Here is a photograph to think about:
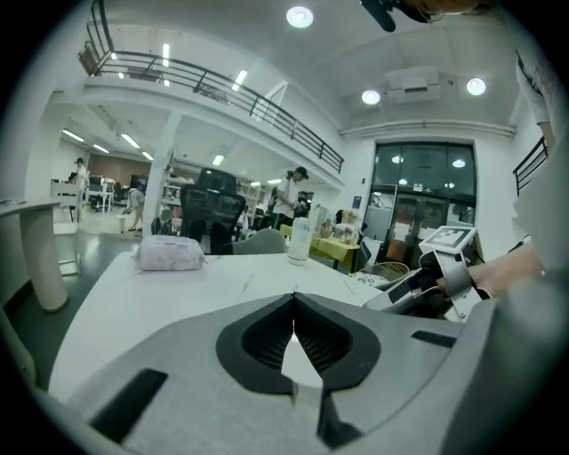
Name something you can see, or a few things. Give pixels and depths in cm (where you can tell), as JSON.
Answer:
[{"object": "lidded cup", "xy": [300, 240], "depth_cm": 49.5}, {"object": "white wedge", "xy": [300, 360]}, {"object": "wrapped tissue pack", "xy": [168, 255], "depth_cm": 24.2}]

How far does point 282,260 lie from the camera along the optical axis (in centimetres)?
52.6

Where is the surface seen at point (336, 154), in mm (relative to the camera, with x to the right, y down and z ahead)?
(1811, -2843, 4623)

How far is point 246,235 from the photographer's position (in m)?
2.995

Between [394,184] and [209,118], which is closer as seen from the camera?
[209,118]

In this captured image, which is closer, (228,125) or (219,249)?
(219,249)

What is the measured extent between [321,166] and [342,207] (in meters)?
1.853

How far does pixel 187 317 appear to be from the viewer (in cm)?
15.6

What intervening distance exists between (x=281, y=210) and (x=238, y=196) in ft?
3.958

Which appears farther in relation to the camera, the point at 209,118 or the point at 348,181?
the point at 348,181

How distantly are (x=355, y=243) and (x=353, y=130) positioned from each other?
201.25 inches

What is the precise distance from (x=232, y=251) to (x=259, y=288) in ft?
2.654

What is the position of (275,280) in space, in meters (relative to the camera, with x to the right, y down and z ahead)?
(-0.039, 0.145, 0.358)

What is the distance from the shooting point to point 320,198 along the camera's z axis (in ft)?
18.997

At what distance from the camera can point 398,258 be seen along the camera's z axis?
358.6 cm

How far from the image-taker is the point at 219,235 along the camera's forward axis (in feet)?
3.449

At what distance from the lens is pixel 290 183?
7.155 feet

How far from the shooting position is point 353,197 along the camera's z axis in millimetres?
4651
